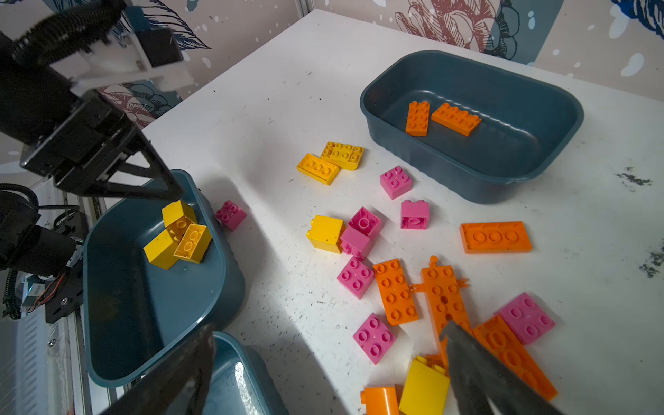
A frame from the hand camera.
Would pushing the orange brick seen at <501, 237> to the left, as seen from the camera, move it toward the pink square lego seen at <374, 338>? Format: JSON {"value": "yes"}
If you spun the picture half a turn, which of the pink square lego seen at <374, 338> or the orange brick seen at <501, 237> would sit higher in the frame? Format: JSON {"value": "the pink square lego"}
Would it be false to say the pink square lego seen at <374, 338> is to the left of the orange brick seen at <501, 237> from the camera's view? Format: JSON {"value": "no"}
